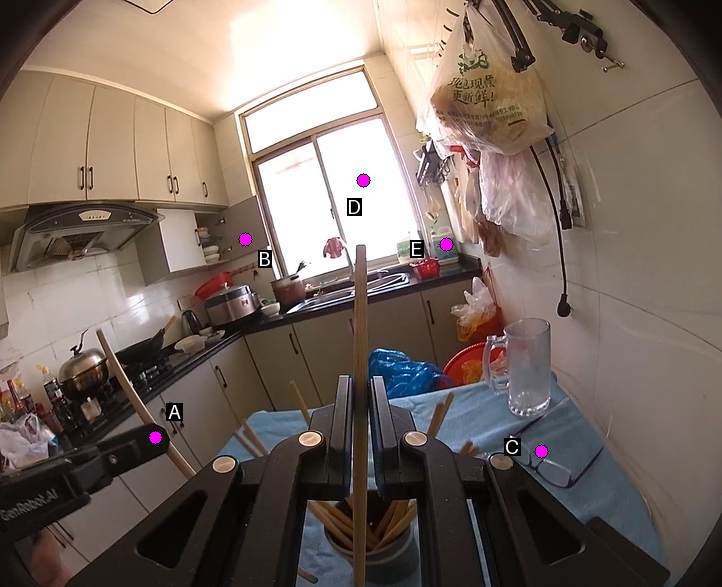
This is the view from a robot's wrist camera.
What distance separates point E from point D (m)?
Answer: 0.78 metres
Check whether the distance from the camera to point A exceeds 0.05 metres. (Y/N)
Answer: Y
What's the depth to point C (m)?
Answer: 0.29 metres
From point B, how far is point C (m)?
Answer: 2.21 metres
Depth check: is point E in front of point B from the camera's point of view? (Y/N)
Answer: Y
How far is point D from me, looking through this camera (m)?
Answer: 1.89 metres
